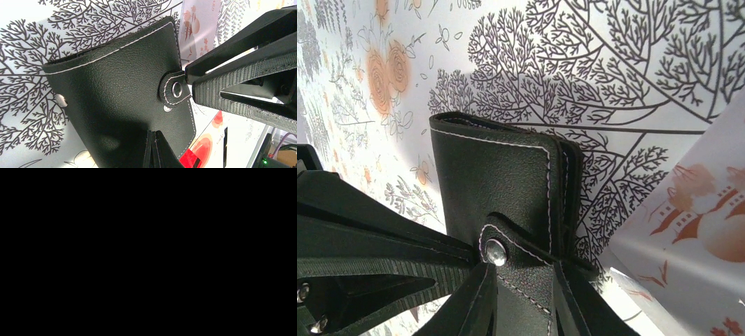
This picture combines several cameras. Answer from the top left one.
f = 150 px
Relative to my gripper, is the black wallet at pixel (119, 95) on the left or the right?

left

